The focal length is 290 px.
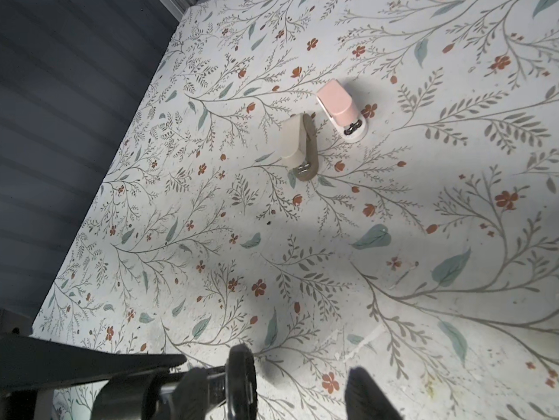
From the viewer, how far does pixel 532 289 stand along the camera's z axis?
0.602 ft

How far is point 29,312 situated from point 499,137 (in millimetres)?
782

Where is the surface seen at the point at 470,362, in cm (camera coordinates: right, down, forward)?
(12.3, 9.2, 18.6)

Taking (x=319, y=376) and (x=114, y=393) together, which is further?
(x=319, y=376)

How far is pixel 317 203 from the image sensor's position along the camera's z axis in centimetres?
29.2

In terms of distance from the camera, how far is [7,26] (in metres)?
0.479

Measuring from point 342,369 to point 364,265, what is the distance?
0.257ft

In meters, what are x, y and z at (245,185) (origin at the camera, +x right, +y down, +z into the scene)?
(-0.042, -0.027, 0.356)

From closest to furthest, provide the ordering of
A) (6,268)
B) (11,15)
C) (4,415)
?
1. (4,415)
2. (11,15)
3. (6,268)

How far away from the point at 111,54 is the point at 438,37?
606 mm

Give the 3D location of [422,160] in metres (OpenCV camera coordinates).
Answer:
(0.122, -0.039, 0.250)

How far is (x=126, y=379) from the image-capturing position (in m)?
0.123

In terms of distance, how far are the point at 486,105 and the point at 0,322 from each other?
0.344m

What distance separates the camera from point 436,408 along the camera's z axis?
0.613 feet

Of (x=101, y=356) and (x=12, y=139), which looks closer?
(x=101, y=356)

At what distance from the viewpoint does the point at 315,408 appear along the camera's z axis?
226mm

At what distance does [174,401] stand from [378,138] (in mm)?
263

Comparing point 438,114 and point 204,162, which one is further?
point 204,162

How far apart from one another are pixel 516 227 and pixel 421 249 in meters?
0.061

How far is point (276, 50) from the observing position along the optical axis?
416 millimetres

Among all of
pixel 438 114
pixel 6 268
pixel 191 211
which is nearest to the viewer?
pixel 438 114

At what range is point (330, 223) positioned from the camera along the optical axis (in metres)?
0.277

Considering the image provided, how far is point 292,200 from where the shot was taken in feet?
1.017
